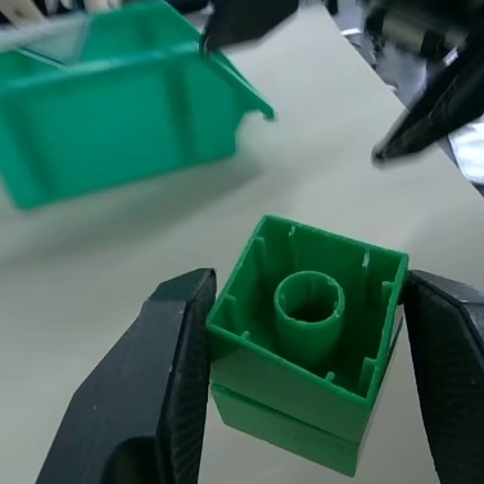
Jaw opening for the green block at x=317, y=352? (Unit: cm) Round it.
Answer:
3
